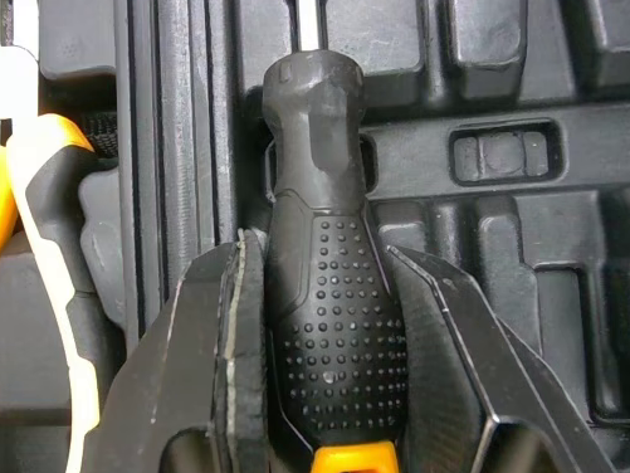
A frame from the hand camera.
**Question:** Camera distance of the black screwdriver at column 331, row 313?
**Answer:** 78 mm

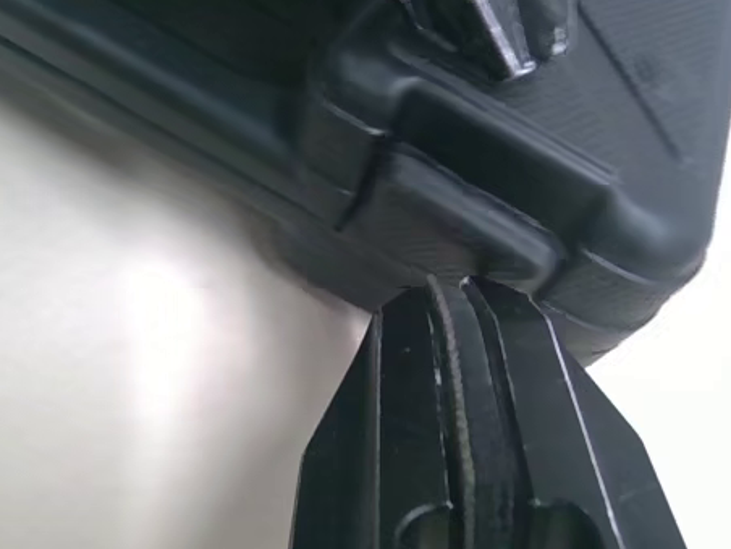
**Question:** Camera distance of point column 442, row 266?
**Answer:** 94 mm

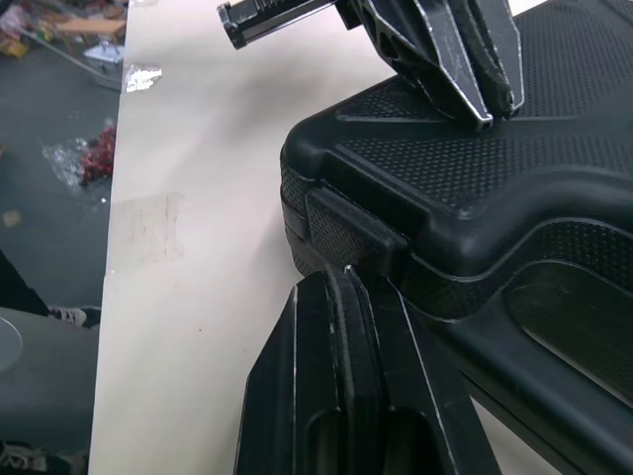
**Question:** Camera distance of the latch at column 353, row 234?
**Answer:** 90 mm

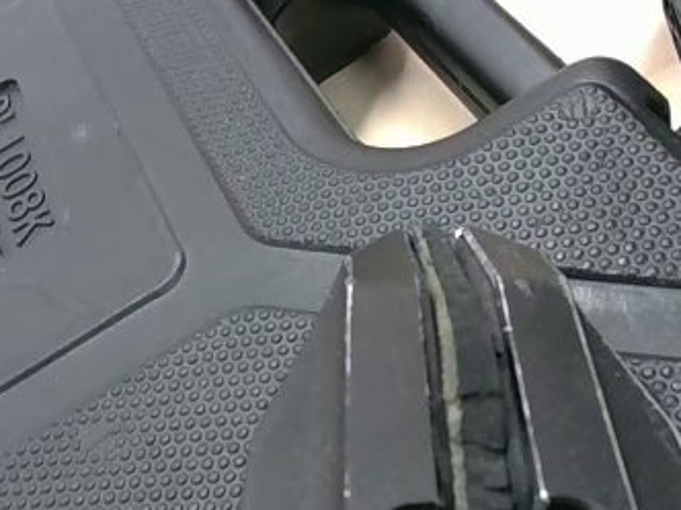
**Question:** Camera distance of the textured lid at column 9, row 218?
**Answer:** 147 mm

